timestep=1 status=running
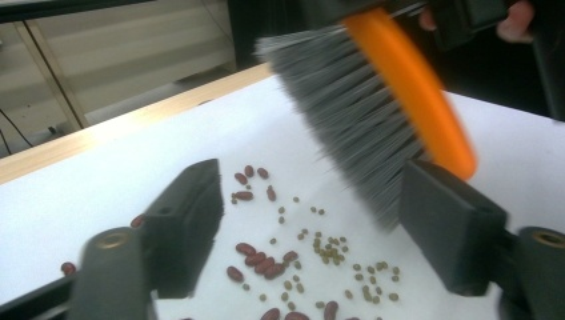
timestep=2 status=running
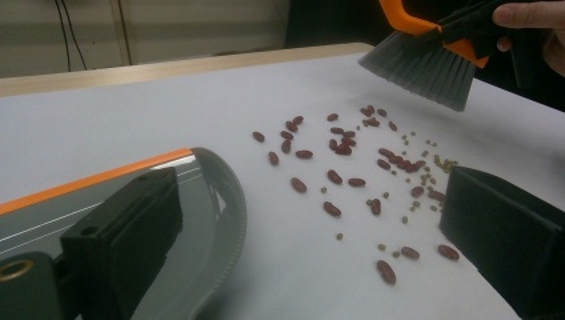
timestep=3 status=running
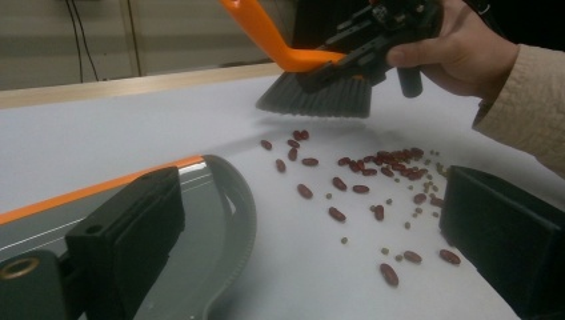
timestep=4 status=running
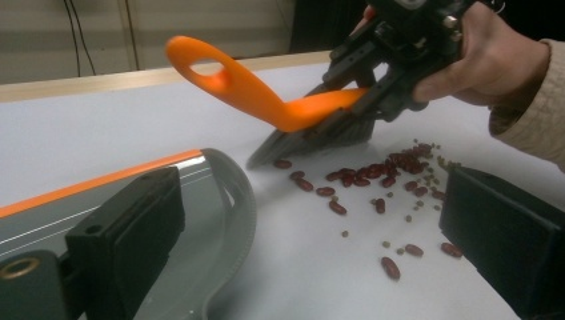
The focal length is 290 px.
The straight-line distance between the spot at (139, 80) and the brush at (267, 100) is 31cm.
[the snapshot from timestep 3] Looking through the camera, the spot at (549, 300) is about 6cm away.
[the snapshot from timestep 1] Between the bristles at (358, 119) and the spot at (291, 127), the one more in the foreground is the bristles at (358, 119).
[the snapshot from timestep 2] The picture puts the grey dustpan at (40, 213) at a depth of 18cm.
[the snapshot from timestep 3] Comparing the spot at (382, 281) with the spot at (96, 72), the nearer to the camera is the spot at (382, 281).
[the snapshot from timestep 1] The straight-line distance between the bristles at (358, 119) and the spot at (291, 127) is 20cm.
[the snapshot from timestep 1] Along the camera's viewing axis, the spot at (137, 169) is 31cm out.
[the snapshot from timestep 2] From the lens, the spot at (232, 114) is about 32cm away.
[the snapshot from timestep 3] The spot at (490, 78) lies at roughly 27cm from the camera.
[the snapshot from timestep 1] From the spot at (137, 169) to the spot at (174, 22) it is 130cm.
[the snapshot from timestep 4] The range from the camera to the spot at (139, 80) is 41cm.
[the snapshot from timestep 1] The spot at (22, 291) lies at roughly 21cm from the camera.
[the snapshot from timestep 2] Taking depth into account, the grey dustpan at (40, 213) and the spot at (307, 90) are 31cm apart.
